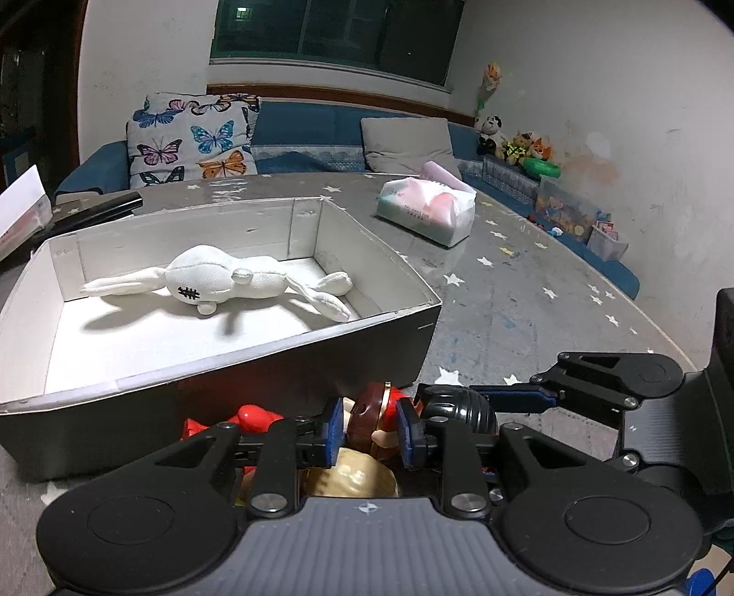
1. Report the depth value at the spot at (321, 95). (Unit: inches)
75.1
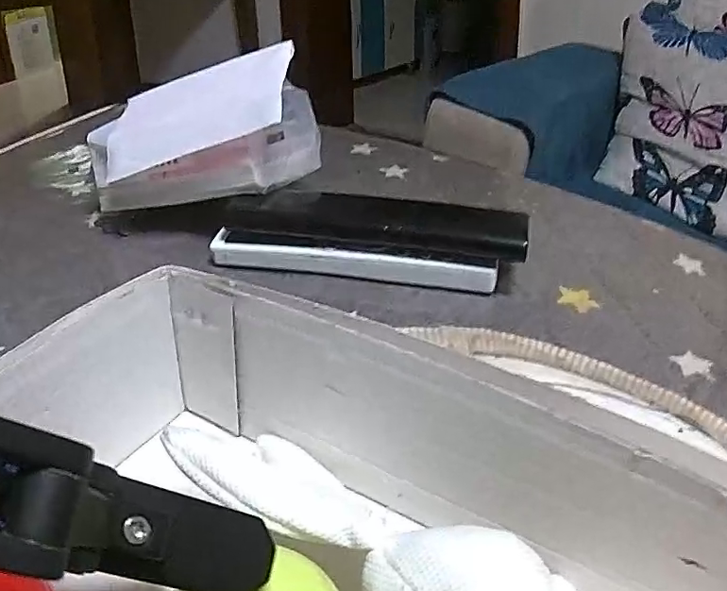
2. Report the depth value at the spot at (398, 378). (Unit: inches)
8.5
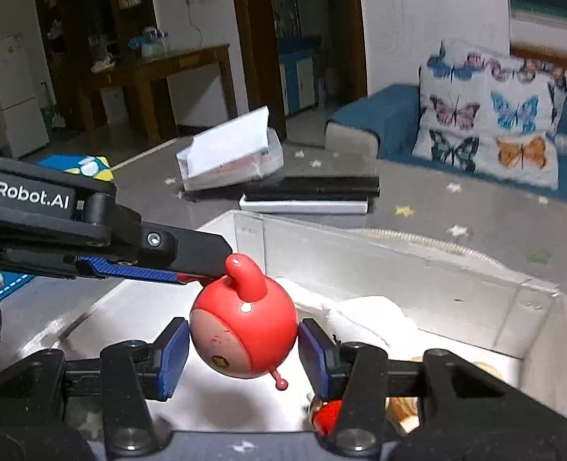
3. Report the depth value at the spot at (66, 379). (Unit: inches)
3.1
